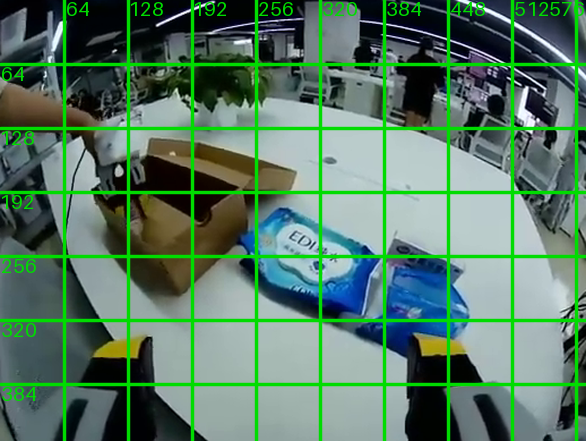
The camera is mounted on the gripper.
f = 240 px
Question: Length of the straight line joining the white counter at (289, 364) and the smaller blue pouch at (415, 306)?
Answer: roughly 15.6 cm

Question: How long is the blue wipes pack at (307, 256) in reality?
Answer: roughly 17.5 cm

